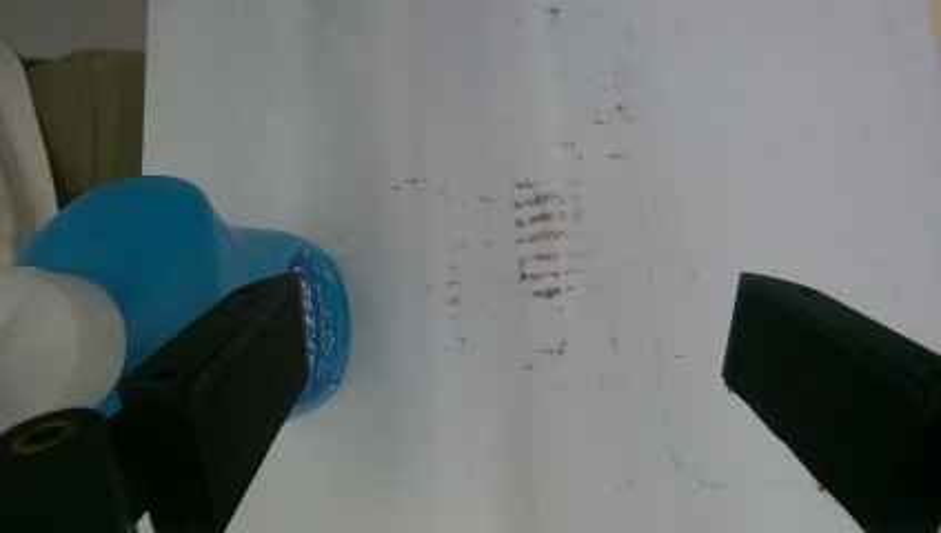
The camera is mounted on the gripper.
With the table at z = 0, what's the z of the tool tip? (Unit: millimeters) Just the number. 171
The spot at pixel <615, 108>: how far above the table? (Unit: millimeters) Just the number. 0
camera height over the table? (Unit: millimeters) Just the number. 283
